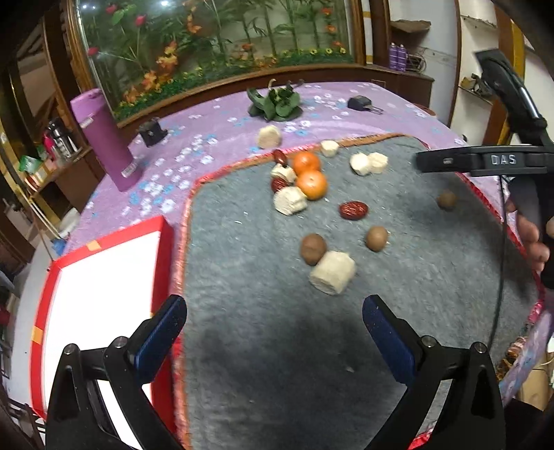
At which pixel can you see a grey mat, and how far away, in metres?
(263, 346), 0.145 metres

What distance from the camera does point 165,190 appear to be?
311 millimetres

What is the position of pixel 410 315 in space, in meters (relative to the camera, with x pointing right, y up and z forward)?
(0.110, -0.066, 0.139)

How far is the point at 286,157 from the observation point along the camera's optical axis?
0.912ft

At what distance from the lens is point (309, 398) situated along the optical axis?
11.6 cm

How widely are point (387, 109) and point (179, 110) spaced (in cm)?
120.3

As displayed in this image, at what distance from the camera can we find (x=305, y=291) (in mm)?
170

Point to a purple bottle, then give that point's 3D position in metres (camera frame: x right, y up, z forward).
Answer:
(107, 138), at (-0.298, 0.170, 0.266)

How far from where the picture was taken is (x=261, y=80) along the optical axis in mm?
1067

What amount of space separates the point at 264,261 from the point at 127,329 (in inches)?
6.17

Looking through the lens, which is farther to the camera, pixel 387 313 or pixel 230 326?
pixel 230 326

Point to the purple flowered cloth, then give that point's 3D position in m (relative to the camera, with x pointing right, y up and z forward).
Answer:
(194, 152), at (-0.155, 0.157, 0.372)

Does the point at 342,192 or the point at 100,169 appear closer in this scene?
the point at 342,192

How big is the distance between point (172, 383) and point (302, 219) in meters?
0.199

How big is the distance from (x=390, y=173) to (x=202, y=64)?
53.57 inches

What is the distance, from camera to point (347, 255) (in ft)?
0.531

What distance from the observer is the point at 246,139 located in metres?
0.368

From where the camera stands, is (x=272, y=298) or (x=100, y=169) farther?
(x=100, y=169)

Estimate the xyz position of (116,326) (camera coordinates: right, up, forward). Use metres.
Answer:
(-0.166, -0.096, 0.162)

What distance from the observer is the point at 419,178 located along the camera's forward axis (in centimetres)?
23.8
